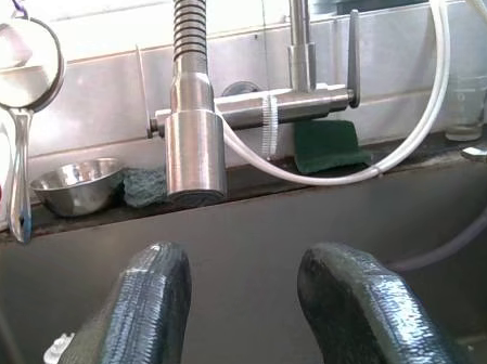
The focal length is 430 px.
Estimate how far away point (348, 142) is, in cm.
42.3
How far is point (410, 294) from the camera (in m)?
0.069
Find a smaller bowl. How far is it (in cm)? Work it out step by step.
Position in the image: (78, 189)
Edges: (38, 196), (119, 182)
Span in the image = √((119 - 38)² + (196 - 182)²) = 82 px
Actual span ≈ 7.2 cm
Depth = focal length × actual span / span in the image = 430 × 7.2 / 82 = 37.8 cm
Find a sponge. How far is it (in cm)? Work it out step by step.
Position in the image: (327, 144)
Edges: (295, 149), (357, 139)
Span in the image = √((357 - 295)² + (149 - 139)²) = 63 px
Actual span ≈ 6.2 cm
Depth = focal length × actual span / span in the image = 430 × 6.2 / 63 = 42.3 cm
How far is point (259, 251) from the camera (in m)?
0.415
